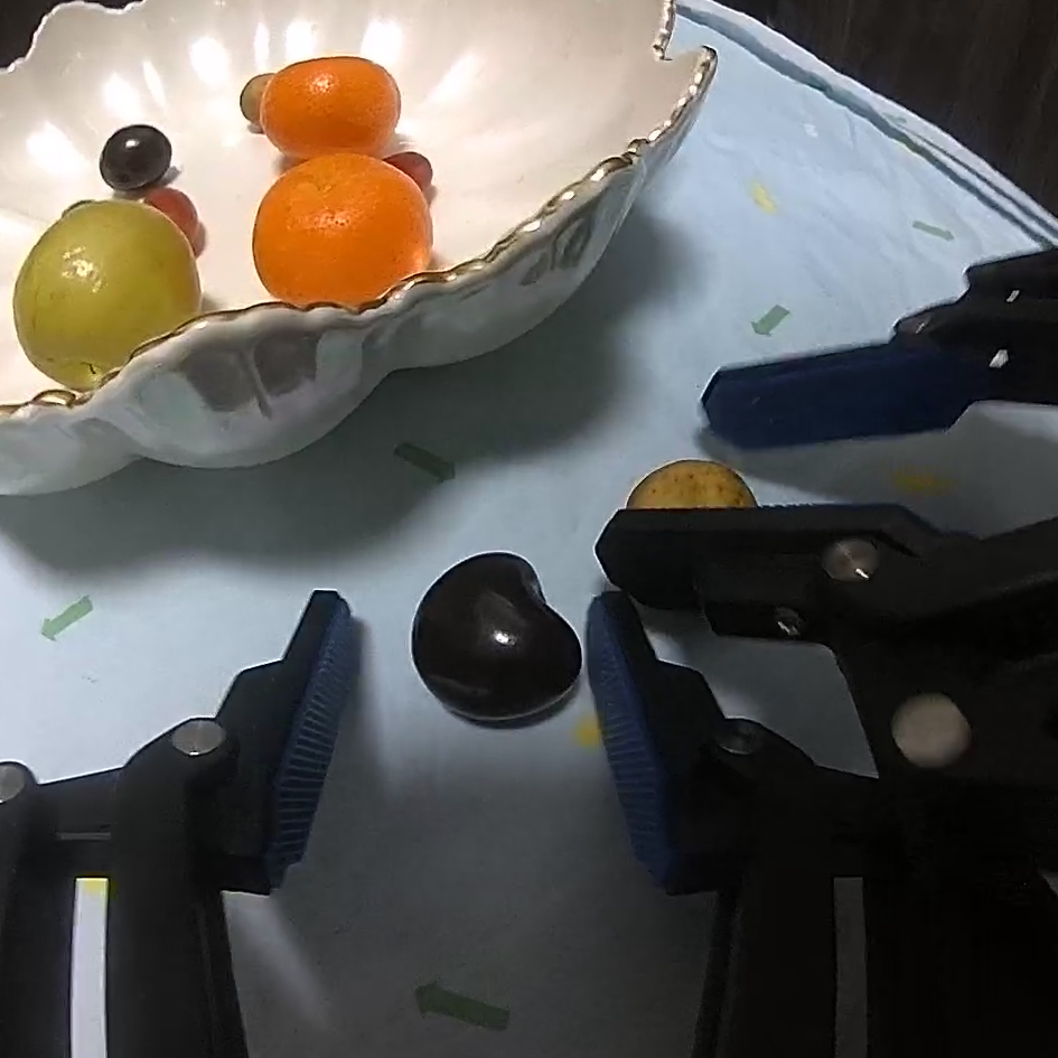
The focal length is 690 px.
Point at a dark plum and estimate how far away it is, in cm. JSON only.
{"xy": [496, 655], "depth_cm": 10.5}
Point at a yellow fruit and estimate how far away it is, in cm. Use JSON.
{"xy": [692, 487], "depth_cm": 12.0}
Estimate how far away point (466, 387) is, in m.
0.165
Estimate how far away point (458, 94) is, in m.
0.236
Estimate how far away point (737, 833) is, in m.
0.064
